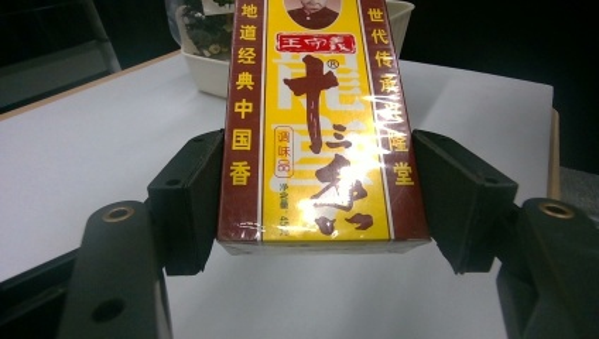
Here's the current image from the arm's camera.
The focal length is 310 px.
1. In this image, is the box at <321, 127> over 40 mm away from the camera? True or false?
true
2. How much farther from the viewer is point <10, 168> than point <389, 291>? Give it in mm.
100 mm
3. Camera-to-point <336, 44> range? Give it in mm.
101 mm
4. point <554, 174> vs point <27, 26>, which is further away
point <27, 26>
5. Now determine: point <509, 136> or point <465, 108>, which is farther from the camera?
point <465, 108>
